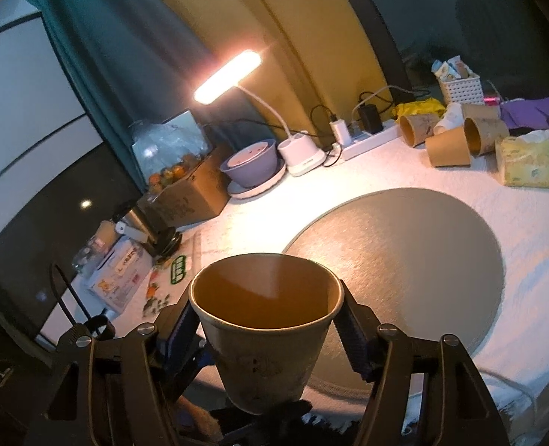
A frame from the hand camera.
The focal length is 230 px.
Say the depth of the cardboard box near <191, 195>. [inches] About 21.9 inches from the camera.
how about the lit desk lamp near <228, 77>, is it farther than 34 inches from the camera nope
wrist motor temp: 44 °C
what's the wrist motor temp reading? 44 °C
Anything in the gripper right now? Yes, there's a tan cup between its jaws.
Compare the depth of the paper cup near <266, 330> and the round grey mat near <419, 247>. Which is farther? Farther: the round grey mat
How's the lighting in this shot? The tabletop is brightly lit and the lamp head is blown out, while the lower left is quite dark.
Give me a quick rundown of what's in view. A black gripper is in the foreground with a tan cup between its jaws, above a white table with a large round grey disc on it. Around the back are a lit white lamp, a purplish bowl, a cardboard box, several brown cups and a white basket. Blue-green and yellow curtains hang behind the table.
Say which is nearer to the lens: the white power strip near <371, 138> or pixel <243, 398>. Looks like pixel <243, 398>.
